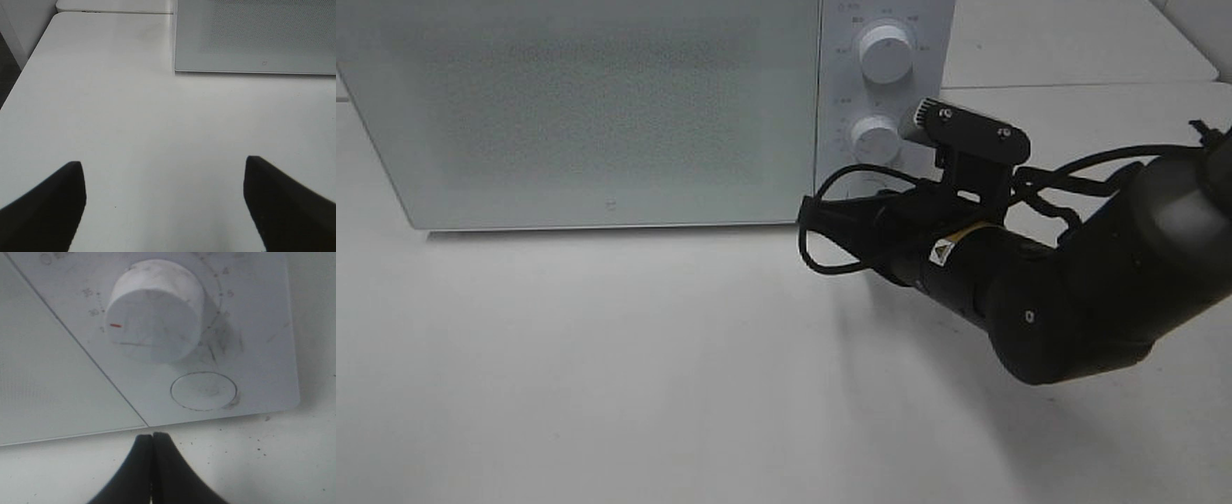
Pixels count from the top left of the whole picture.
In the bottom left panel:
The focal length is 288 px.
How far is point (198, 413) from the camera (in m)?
0.176
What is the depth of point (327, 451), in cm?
15.8
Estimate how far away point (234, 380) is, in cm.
14.9
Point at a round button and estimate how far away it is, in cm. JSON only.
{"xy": [203, 391], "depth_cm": 15.8}
